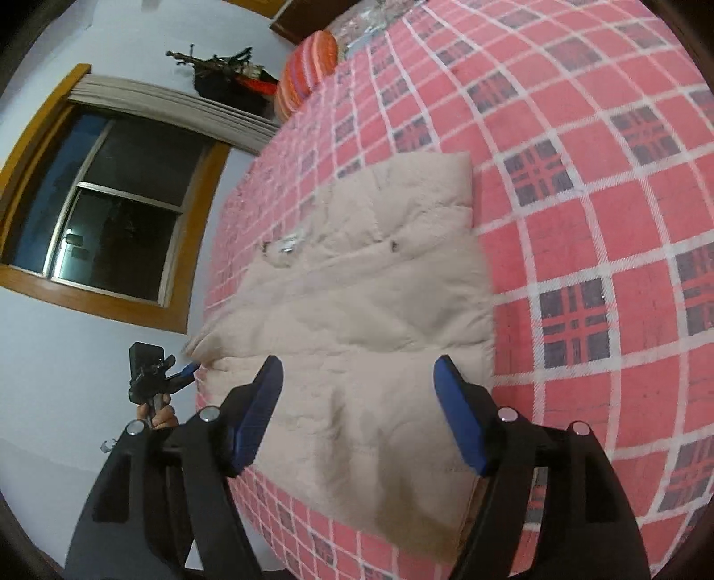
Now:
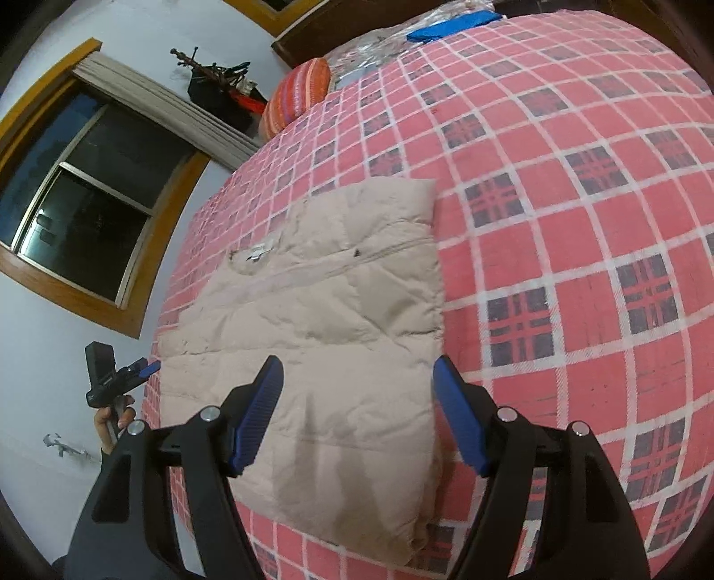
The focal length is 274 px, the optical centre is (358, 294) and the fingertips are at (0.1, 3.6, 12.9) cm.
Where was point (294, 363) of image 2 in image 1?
[338, 372]
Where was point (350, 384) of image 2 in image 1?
[396, 394]
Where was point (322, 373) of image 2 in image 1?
[366, 381]
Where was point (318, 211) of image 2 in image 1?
[345, 197]
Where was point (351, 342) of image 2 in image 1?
[396, 350]
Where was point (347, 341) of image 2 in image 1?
[392, 349]
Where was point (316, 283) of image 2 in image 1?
[352, 283]
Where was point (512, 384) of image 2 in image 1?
[565, 389]
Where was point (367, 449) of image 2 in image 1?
[415, 458]
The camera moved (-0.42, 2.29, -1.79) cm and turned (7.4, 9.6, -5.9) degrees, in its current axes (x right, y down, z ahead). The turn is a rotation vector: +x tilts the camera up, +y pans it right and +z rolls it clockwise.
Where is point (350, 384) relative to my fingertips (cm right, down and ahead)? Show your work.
Same point in image 1: (396, 394)
Lens distortion: small
With the camera's turn undone = (396, 394) rotated by (-7.4, -9.6, 5.9) degrees = (338, 437)
Shift in y = 437 − 384 = 53 px
Pixels from centre = 437 − 294 = 143 px
Depth = (focal length × move down − pixels from centre × move ahead) ÷ shift = (274 × 2.29 − 143 × (-1.79)) ÷ 53 = (627.46 − (-255.97)) ÷ 53 = 883.43 ÷ 53 = 16.7 cm
Right of the camera ≈ -0.5 cm
Down from the camera ≈ 5.7 cm
Offset = (right, down, depth) − fingertips = (-0.5, 5.7, 16.7) − (0.1, 3.6, 12.9) = (-0.6, 2.1, 3.8) cm
Between the fingers? no
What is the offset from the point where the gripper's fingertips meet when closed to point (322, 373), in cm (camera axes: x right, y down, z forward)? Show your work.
Same point in image 1: (366, 381)
Lens distortion: small
With the camera's turn undone = (366, 381) rotated by (-7.4, -9.6, 5.9) degrees = (308, 421)
Shift in y = 421 − 373 = 48 px
Pixels from centre = 421 − 294 = 127 px
Depth = (focal length × move down − pixels from centre × move ahead) ÷ shift = (274 × 2.29 − 127 × (-1.79)) ÷ 48 = (627.46 − (-227.33)) ÷ 48 = 854.79 ÷ 48 = 17.8 cm
Right of the camera ≈ -2.5 cm
Down from the camera ≈ 5.3 cm
Offset = (right, down, depth) − fingertips = (-2.5, 5.3, 17.8) − (0.1, 3.6, 12.9) = (-2.6, 1.7, 4.9) cm
Between the fingers? no
